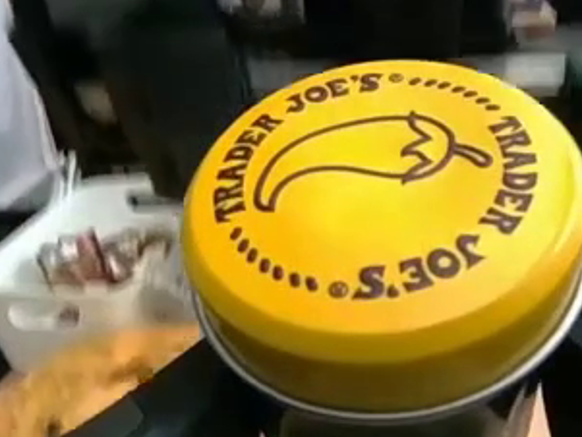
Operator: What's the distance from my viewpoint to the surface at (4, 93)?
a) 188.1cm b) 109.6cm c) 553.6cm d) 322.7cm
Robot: d
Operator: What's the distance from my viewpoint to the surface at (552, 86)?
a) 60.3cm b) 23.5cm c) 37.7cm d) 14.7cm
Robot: d
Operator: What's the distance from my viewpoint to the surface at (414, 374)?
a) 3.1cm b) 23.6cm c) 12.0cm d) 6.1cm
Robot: d
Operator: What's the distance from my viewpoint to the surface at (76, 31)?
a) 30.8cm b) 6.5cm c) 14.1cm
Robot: c
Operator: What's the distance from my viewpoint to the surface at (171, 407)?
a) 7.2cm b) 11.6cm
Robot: a
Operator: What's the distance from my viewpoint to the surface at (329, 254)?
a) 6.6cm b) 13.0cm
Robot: a
